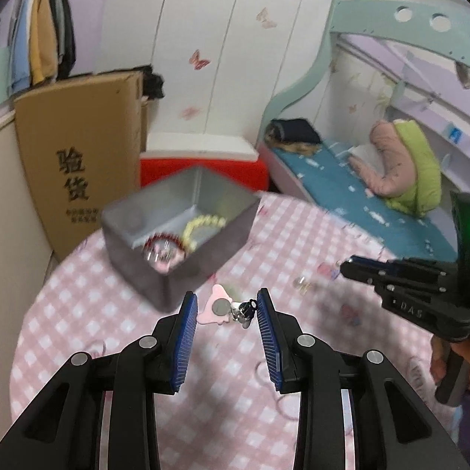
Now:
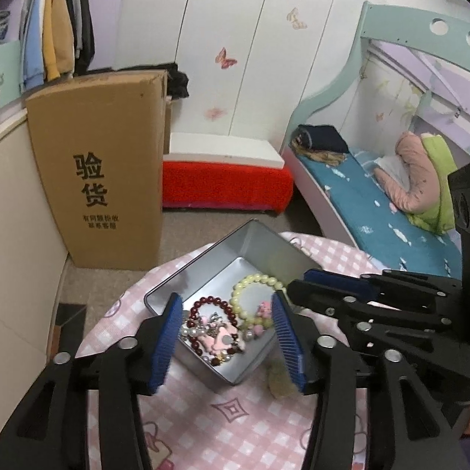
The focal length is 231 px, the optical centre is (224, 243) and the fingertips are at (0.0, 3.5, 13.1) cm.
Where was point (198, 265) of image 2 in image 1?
[152, 205]
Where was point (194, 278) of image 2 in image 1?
[151, 220]
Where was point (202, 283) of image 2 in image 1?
[158, 223]
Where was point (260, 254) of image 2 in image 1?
[209, 202]
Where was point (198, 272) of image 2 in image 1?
[155, 215]
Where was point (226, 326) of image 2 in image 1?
[176, 254]
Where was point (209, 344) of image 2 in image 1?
[160, 268]
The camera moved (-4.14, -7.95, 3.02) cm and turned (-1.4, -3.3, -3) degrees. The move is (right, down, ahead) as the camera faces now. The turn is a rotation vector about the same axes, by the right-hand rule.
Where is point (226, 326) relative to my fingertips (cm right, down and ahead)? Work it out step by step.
Same point in image 1: (176, 254)
Lens distortion: small
Without the rotation = (176, 254) rotated by (1.4, 3.3, 3) degrees = (189, 246)
Parallax in y = 246 - 326 = -80 px
Pixels from centre = 246 - 243 = 3 px
Depth = (focal length · move down - pixels from centre · move ahead) / parallax = (231 · (-7.95) - 3 · 3.02) / (-80) = (-1836.45 - 9.06) / (-80) = -1845.51 / (-80) = 23.1 cm
Right of the camera ≈ 0.2 cm
Down from the camera ≈ 8.7 cm
Offset = (right, down, depth) - fingertips = (0.2, 8.7, 23.1) - (0.0, 3.5, 13.1) = (0.2, 5.2, 10.0) cm
Is that point where the fingertips would close? no
